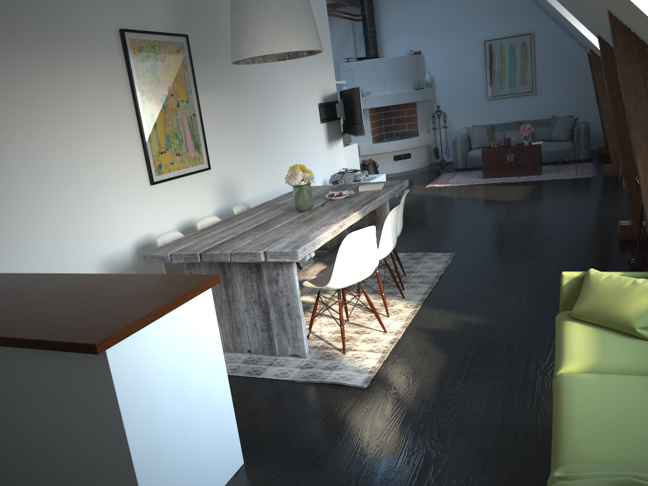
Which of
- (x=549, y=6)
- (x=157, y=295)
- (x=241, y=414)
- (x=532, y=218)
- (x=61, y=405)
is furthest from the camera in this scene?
(x=549, y=6)

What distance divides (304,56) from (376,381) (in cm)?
265

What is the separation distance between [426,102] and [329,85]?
491 cm

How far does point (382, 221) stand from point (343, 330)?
6.09 feet

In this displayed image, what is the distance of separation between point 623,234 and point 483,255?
127 cm

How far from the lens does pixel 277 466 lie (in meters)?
2.57

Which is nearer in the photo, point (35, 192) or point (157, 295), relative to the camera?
point (157, 295)

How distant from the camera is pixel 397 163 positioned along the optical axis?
11675 millimetres

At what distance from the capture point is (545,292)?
4.20 metres

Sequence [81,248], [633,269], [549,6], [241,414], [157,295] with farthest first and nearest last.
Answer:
1. [549,6]
2. [633,269]
3. [81,248]
4. [241,414]
5. [157,295]

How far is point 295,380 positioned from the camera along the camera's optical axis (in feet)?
11.0

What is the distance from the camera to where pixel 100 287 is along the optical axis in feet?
8.15

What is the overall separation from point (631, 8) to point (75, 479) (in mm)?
2977

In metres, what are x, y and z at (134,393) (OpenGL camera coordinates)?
(-0.68, -0.54, -2.00)

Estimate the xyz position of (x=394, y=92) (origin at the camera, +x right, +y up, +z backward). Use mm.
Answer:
(1433, 3052, -11395)

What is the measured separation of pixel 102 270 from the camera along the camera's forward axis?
4.01 metres

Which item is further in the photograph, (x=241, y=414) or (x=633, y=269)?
(x=633, y=269)

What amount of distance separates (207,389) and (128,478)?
476 millimetres

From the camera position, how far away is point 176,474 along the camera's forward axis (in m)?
2.20

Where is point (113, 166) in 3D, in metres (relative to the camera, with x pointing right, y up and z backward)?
(-1.55, 0.57, -4.13)

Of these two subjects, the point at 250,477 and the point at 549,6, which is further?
the point at 549,6

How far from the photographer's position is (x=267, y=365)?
142 inches

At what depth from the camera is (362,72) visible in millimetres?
11218
